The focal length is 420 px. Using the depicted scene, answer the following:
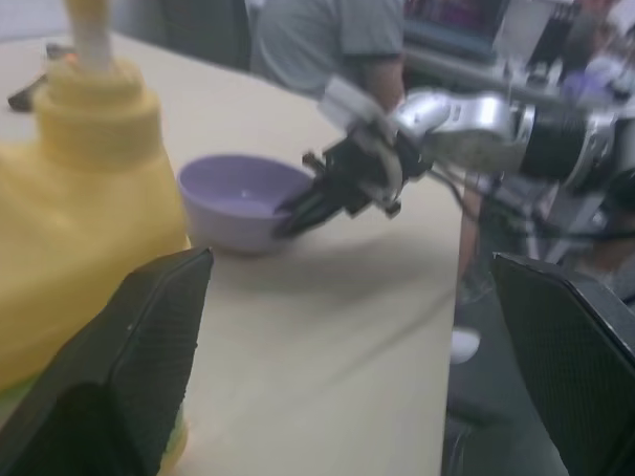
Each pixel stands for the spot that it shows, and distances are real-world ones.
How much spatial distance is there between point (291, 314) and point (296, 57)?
877mm

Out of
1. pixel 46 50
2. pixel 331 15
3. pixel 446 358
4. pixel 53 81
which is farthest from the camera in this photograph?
pixel 331 15

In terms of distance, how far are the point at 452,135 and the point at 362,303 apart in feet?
0.514

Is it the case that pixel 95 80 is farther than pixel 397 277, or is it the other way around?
pixel 397 277

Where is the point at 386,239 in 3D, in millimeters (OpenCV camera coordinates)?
(67, 2, 408)

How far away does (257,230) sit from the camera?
33.6 cm

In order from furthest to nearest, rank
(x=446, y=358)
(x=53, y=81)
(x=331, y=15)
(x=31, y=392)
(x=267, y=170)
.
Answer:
1. (x=331, y=15)
2. (x=267, y=170)
3. (x=446, y=358)
4. (x=53, y=81)
5. (x=31, y=392)

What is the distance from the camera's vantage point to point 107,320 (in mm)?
65

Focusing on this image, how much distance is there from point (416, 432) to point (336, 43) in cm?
96.5

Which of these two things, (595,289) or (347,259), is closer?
(595,289)

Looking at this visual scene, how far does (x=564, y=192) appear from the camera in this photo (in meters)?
0.356

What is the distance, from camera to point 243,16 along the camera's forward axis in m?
1.037

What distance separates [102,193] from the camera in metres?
0.102

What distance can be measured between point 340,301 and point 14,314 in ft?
0.840

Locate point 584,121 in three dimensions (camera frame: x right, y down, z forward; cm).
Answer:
(21.9, -9.6, 33.3)

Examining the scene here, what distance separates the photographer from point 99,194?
0.334 ft

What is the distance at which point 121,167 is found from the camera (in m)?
0.104

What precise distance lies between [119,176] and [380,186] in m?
0.256

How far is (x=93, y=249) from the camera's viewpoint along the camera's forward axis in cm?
9.9

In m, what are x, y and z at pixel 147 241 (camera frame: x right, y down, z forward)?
(-0.044, 0.001, 0.107)

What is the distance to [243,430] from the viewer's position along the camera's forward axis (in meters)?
0.227

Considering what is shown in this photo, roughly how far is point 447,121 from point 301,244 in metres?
0.164
